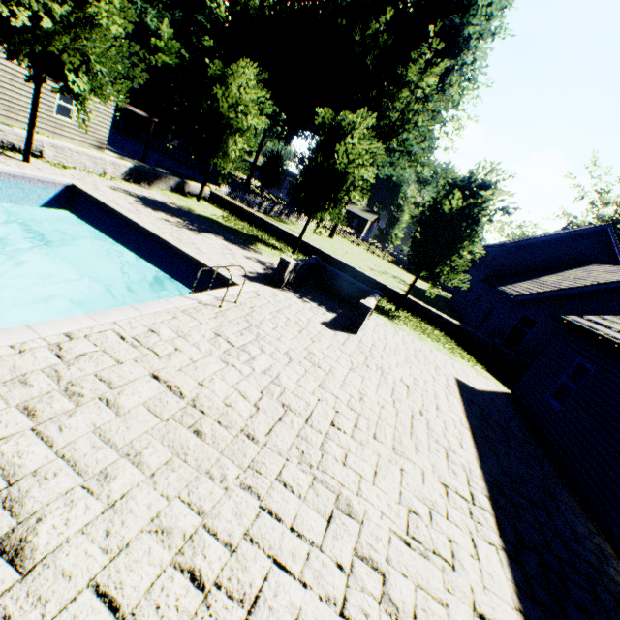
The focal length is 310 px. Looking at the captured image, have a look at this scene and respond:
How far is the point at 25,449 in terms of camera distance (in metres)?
2.95

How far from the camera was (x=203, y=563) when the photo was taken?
2.79m

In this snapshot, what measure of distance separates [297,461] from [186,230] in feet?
34.9

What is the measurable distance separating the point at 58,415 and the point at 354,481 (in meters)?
3.80

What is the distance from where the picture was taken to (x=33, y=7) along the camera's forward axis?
26.2 feet

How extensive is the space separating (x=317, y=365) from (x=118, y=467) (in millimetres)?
4487

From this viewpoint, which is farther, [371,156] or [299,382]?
[371,156]

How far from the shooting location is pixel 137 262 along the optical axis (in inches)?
419

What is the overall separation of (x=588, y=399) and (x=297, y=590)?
9.53 m

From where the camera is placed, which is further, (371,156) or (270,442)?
(371,156)

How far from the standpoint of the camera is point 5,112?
14.8 metres

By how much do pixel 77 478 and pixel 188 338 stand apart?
9.94 ft

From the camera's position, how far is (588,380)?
889 cm

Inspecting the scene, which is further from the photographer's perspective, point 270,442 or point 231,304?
point 231,304

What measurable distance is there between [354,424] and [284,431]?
5.16 feet

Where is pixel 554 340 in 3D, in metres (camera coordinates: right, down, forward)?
(9.17, 1.14, 11.62)

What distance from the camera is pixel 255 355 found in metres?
6.32

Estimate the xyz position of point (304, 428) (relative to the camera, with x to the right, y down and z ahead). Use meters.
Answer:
(-0.09, 1.92, 5.01)

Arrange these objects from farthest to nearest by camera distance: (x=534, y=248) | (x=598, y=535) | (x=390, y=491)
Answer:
(x=534, y=248)
(x=598, y=535)
(x=390, y=491)

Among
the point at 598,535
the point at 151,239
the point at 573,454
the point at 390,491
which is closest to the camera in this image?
the point at 390,491

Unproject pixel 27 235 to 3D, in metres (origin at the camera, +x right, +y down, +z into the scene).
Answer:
(-9.66, -2.53, 10.60)

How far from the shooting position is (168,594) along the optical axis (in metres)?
2.50

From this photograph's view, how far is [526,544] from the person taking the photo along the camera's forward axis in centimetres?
493
